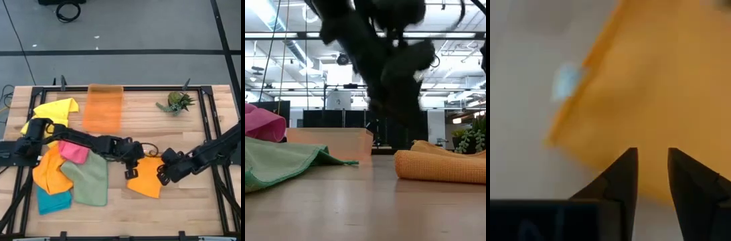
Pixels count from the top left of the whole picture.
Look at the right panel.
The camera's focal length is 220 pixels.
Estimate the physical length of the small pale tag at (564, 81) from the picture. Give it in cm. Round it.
about 3 centimetres
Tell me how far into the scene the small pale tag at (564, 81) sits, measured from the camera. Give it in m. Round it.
about 0.15 metres
